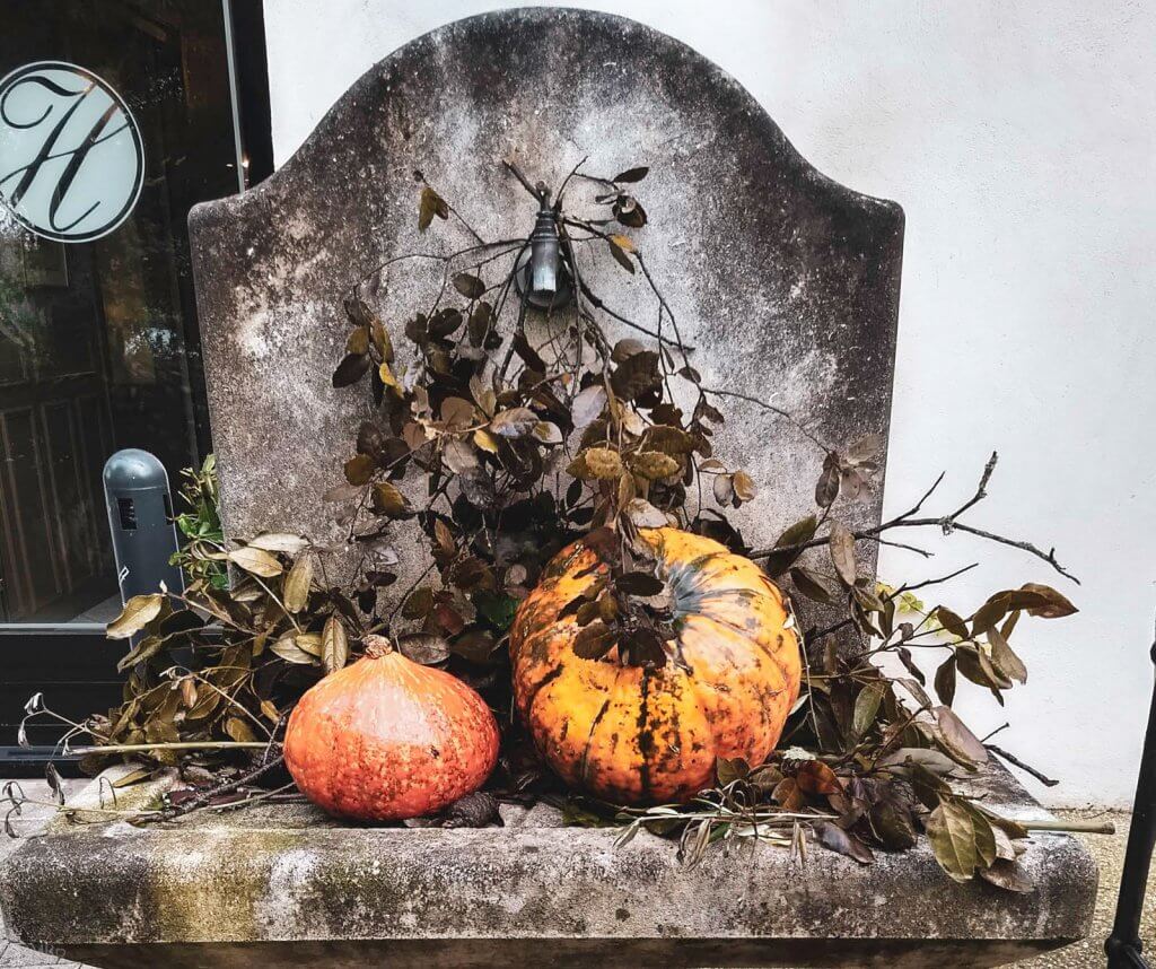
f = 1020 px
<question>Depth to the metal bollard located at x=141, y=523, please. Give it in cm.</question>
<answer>138.6 centimeters.</answer>
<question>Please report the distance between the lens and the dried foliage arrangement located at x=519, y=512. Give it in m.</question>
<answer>1.066 meters.</answer>
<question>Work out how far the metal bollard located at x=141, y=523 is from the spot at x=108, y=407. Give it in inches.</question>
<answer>22.8 inches.</answer>
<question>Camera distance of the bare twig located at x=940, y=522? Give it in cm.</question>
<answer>98.9 centimeters.</answer>
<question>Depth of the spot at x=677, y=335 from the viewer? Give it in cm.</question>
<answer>107.6 centimeters.</answer>
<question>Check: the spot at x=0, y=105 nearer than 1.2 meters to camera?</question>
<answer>No.</answer>
